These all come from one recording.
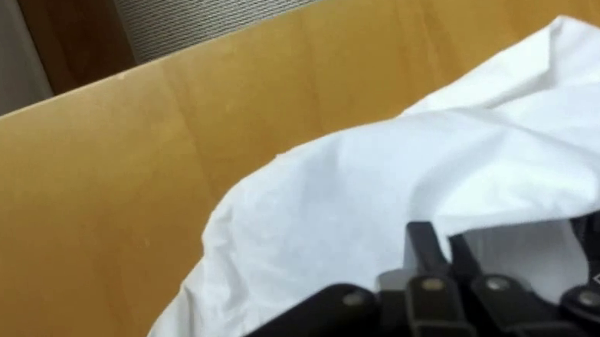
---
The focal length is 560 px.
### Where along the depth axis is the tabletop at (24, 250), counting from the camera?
The depth is 21.1 cm.

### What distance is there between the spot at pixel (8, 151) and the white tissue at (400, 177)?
Roughly 14.2 cm.

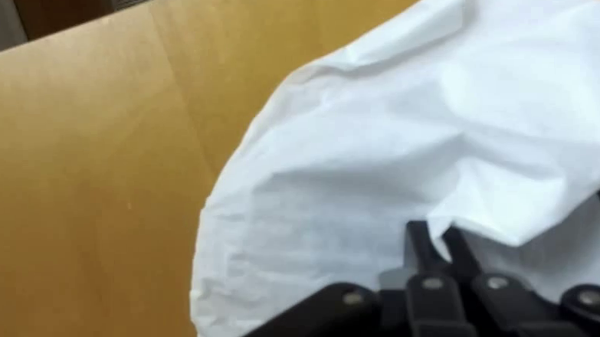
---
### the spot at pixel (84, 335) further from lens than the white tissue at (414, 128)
Yes.

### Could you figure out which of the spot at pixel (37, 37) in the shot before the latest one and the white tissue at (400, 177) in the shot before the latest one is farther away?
I think the spot at pixel (37, 37) in the shot before the latest one.

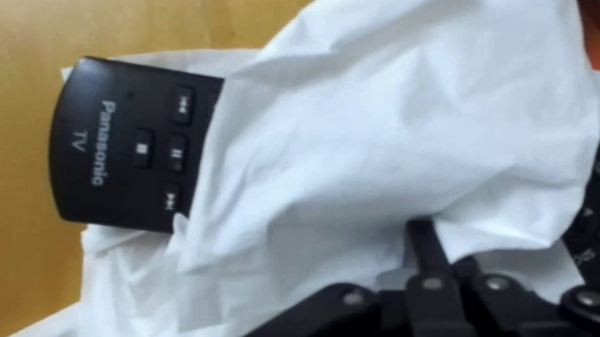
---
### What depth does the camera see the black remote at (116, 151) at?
The black remote at (116, 151) sits about 17.2 cm away.

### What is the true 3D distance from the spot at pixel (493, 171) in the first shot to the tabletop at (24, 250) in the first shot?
approx 16.8 cm

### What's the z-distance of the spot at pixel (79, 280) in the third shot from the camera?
Maybe 19.5 cm.

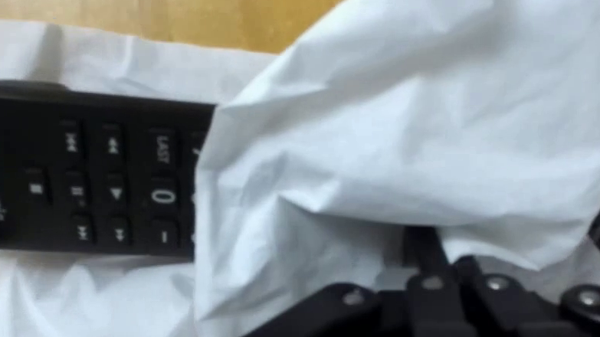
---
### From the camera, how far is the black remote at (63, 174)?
Maybe 15.2 cm.

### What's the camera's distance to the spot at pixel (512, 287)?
Approximately 12.3 cm.

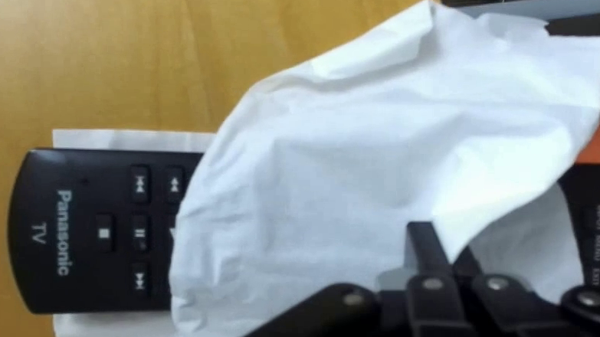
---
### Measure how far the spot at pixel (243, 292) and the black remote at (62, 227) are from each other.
Close to 5.8 cm.

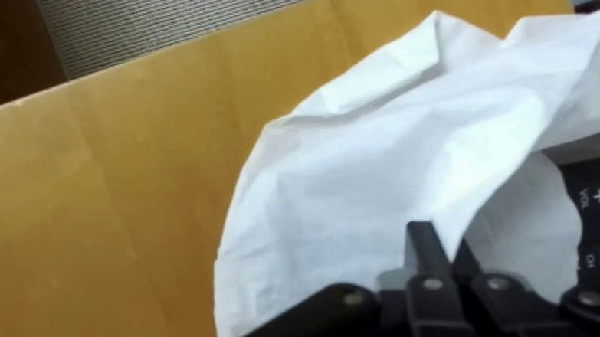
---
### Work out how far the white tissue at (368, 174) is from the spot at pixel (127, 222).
The distance is about 8.8 cm.

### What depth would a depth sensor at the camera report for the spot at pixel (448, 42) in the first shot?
I'd estimate 21.4 cm.

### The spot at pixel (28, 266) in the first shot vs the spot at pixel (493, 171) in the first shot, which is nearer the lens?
The spot at pixel (493, 171) in the first shot is the nearer one.

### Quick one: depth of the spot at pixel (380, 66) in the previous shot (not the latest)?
17.6 cm.

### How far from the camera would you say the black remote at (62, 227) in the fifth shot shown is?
It's roughly 17.2 cm from the lens.

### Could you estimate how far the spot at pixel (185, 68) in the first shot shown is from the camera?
21.1 cm.

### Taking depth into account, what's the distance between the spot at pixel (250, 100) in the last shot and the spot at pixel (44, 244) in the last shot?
Just about 8.6 cm.

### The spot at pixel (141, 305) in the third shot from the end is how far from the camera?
Its depth is about 17.2 cm.

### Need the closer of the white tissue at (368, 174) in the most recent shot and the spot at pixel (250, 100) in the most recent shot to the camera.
The nearer one is the white tissue at (368, 174) in the most recent shot.

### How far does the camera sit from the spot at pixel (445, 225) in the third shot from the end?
The spot at pixel (445, 225) in the third shot from the end sits about 14.8 cm away.

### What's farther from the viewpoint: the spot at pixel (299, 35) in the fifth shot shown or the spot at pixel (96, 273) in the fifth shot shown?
I'd go with the spot at pixel (299, 35) in the fifth shot shown.

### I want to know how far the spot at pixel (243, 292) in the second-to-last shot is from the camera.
The depth is 16.8 cm.

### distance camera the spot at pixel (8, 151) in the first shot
I'd say 21.0 cm.

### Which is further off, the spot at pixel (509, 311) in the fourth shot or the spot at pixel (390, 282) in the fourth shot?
That would be the spot at pixel (390, 282) in the fourth shot.

